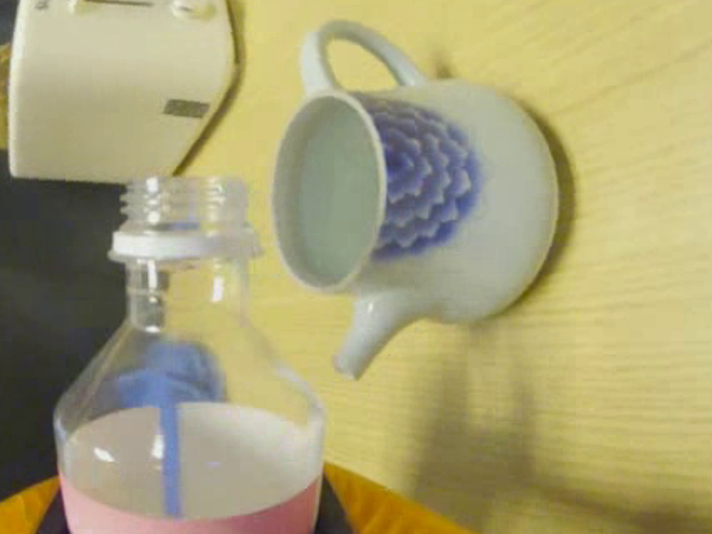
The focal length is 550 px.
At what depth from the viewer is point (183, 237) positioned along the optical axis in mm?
101

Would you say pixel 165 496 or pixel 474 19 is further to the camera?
pixel 474 19

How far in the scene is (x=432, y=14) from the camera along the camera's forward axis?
0.191 metres

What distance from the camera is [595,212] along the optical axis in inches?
6.05

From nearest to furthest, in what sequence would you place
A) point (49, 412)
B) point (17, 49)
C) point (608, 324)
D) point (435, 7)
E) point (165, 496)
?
point (165, 496)
point (608, 324)
point (435, 7)
point (17, 49)
point (49, 412)

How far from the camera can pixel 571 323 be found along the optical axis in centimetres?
16.4

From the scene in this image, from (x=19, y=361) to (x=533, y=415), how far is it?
17.29 inches

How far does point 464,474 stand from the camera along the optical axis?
19.6 cm

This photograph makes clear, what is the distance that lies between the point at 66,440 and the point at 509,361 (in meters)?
0.145

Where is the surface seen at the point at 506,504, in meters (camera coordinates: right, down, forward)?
(0.063, 0.097, 0.177)

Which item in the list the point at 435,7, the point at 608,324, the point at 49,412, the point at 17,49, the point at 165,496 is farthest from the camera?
the point at 49,412

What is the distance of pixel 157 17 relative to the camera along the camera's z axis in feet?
0.945

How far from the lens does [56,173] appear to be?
386 millimetres

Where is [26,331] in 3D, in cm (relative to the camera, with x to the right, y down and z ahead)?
(-29.8, 7.3, 42.2)

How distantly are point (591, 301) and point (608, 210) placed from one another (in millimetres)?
31

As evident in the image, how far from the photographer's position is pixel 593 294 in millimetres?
157

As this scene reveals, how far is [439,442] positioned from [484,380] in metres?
0.038

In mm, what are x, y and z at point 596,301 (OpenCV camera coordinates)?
(77, 12, 156)

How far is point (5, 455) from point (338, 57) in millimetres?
464

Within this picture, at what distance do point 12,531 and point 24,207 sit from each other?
44.8cm

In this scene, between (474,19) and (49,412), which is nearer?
(474,19)

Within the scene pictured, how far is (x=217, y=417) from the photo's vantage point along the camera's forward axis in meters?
0.098

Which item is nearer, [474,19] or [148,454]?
[148,454]
